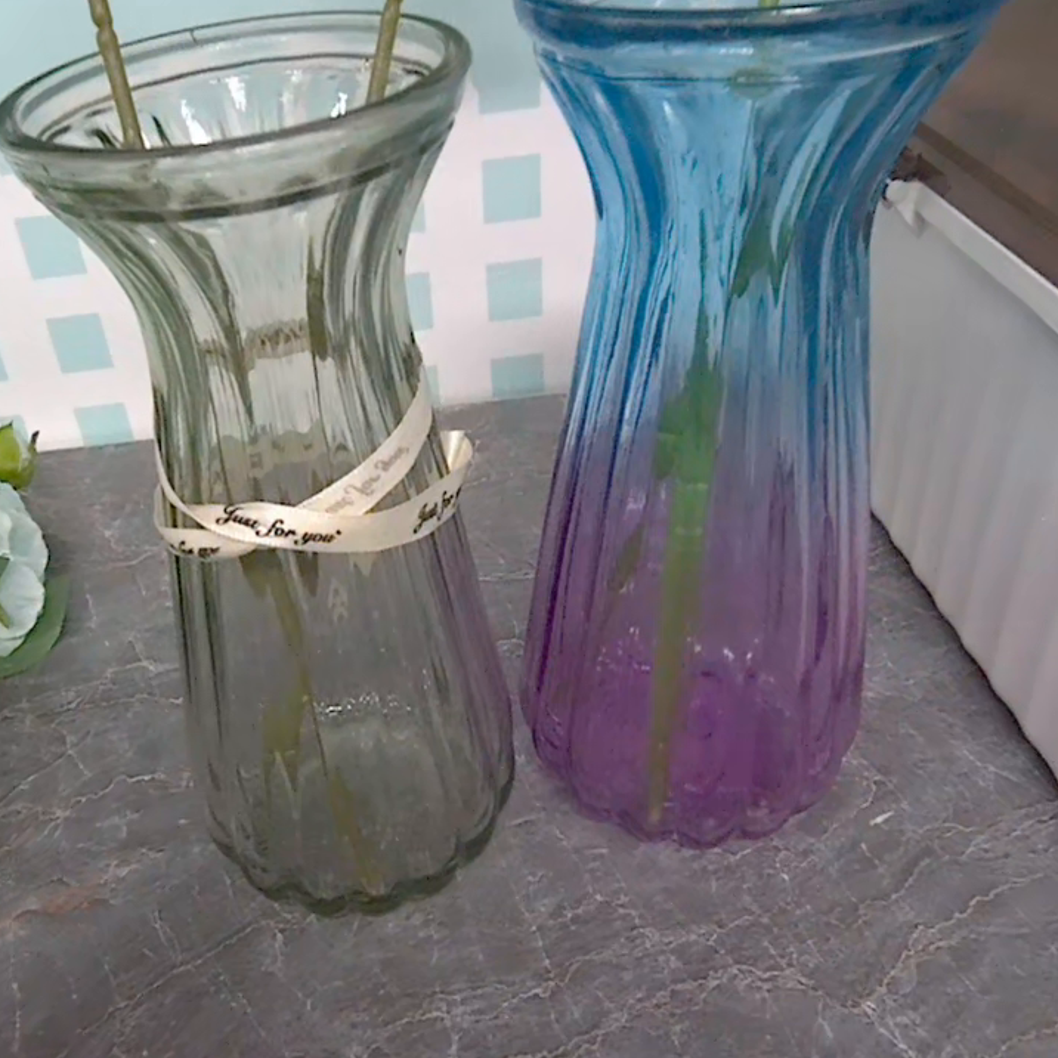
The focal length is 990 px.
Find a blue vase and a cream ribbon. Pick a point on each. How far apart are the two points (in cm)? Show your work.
Blue vase: pixel (741, 117), depth ≈ 19.2 cm
Cream ribbon: pixel (327, 523), depth ≈ 23.2 cm
Gap in the image plane ≈ 10.8 cm
Depth gap = 23.2 − 19.2 = 4.0 cm
Distance = √(gap in the image plane² + depth gap²) = √(10.8² + 4.0²) = 11.5 cm
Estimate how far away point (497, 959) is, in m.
0.300
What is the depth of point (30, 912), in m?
0.329
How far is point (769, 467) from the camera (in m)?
0.249
